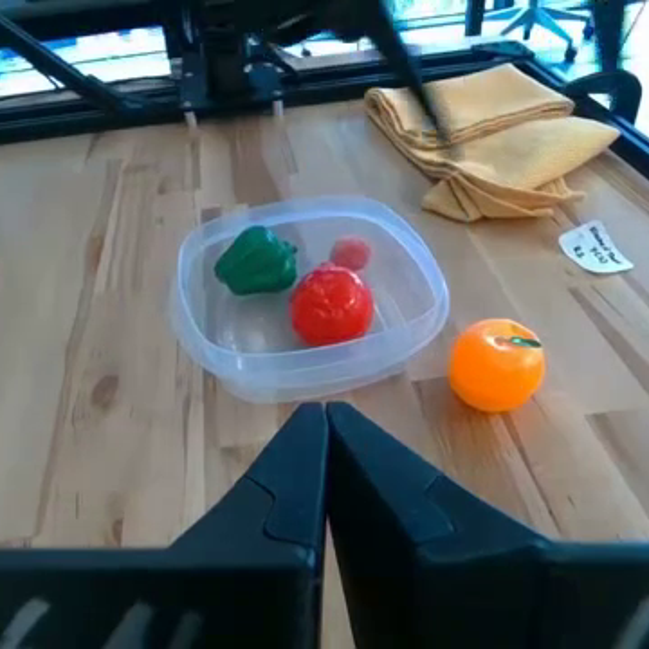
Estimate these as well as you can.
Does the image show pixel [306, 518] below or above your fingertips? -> Below
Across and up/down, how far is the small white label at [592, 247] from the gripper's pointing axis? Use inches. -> Right 9.6 in / down 1.8 in
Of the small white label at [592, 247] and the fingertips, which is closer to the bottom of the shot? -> The fingertips
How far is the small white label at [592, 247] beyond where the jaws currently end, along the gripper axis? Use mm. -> 355 mm
